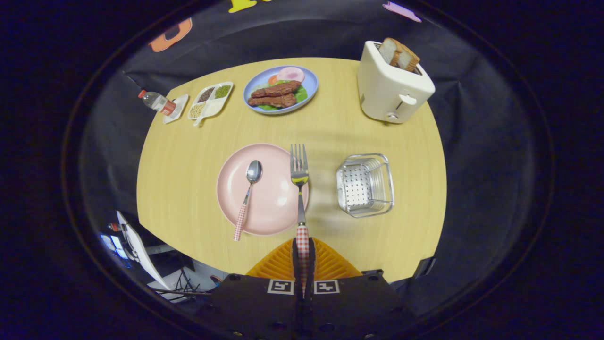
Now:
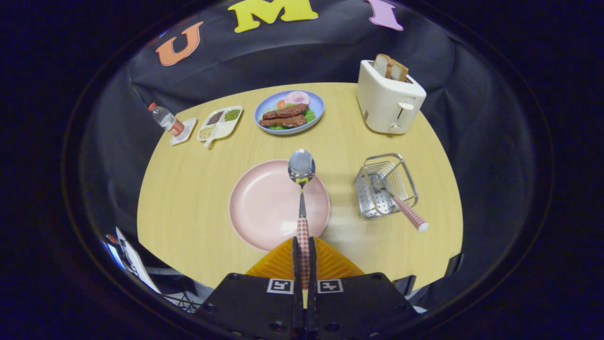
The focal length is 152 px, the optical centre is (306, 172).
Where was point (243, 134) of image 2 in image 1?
[232, 112]
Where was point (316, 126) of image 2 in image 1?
[307, 106]
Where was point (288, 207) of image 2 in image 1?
[273, 191]
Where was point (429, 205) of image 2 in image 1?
[411, 204]
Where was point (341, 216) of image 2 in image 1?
[320, 202]
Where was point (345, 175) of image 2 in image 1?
[330, 162]
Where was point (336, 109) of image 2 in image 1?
[331, 89]
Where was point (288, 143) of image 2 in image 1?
[276, 123]
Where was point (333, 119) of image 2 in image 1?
[326, 99]
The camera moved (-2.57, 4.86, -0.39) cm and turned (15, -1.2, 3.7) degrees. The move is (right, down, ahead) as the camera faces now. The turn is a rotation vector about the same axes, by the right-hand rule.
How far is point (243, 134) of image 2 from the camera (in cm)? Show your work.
Match in image 1: (232, 112)
Lens distortion: too large to triangulate
Estimated depth: about 40.0 cm
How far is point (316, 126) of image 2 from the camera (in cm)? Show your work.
Match in image 1: (307, 106)
Lens distortion: too large to triangulate
Estimated depth: about 39.2 cm
